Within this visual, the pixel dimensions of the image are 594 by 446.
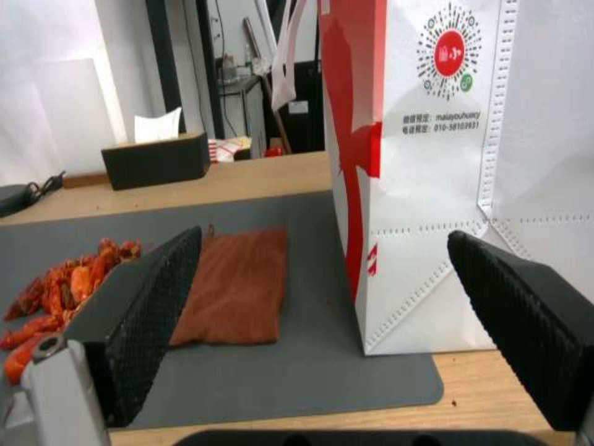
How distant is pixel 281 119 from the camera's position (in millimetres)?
2867

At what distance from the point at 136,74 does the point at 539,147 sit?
95.7 cm

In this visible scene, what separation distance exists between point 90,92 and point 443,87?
85.6 centimetres

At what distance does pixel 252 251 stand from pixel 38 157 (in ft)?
2.568

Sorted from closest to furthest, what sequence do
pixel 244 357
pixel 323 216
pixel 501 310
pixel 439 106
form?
pixel 501 310 < pixel 439 106 < pixel 244 357 < pixel 323 216

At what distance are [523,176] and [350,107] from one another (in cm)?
13.9

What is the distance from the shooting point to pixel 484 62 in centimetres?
20.7

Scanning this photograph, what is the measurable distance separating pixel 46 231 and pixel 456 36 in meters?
0.727

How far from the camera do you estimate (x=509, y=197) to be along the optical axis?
235mm

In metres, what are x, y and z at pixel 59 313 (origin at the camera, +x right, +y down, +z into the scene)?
(-0.280, 0.077, 0.356)

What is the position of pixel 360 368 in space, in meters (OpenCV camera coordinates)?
(0.057, 0.096, 0.270)

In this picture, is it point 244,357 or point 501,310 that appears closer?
point 501,310

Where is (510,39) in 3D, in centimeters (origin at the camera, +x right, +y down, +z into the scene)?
(14.6, -9.5, 20.3)

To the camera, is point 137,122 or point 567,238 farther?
point 137,122

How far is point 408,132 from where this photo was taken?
219 mm

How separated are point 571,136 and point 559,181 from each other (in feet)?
0.084

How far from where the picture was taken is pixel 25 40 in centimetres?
74.0

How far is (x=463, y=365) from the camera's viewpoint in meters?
0.263

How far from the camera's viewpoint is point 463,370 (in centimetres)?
25.9

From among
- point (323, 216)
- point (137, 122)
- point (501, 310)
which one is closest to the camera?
point (501, 310)

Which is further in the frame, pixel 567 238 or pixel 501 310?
pixel 567 238

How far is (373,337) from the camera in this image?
0.876 ft

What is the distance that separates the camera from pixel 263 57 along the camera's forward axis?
104.39 inches
